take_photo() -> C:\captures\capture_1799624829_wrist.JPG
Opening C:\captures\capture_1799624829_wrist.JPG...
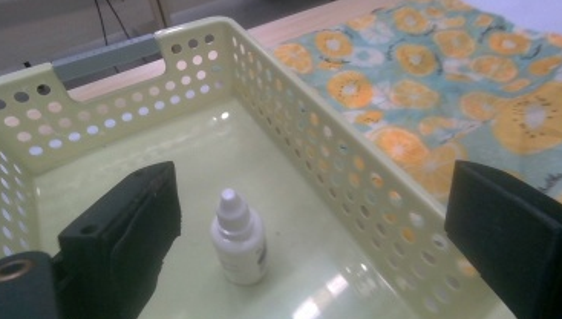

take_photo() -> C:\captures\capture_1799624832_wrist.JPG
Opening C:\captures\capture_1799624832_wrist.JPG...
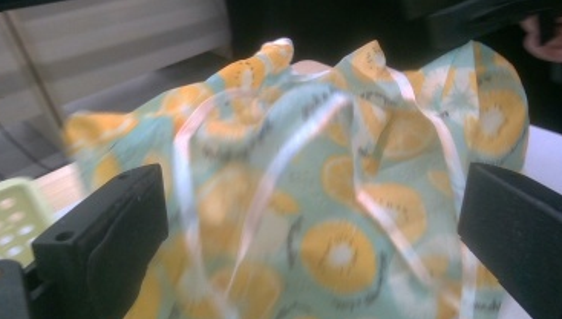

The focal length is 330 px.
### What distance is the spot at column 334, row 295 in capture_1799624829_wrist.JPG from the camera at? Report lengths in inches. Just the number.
8.3

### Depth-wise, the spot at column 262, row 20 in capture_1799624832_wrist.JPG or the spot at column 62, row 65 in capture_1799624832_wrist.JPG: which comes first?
spot at column 62, row 65 in capture_1799624832_wrist.JPG

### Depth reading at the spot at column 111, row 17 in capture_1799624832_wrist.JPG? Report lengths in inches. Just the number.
51.7

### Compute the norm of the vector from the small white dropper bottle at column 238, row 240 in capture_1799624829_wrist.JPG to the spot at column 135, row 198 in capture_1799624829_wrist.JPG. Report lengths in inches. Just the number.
4.2

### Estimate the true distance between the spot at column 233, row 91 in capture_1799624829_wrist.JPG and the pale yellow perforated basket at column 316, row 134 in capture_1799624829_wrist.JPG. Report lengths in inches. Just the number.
5.3

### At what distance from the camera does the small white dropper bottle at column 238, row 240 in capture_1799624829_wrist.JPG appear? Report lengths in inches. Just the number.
6.9

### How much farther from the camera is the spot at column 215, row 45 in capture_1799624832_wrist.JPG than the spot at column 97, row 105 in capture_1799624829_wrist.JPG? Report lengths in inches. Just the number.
58.9

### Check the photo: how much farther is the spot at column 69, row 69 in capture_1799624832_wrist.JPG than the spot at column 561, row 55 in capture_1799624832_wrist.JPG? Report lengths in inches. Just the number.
40.5

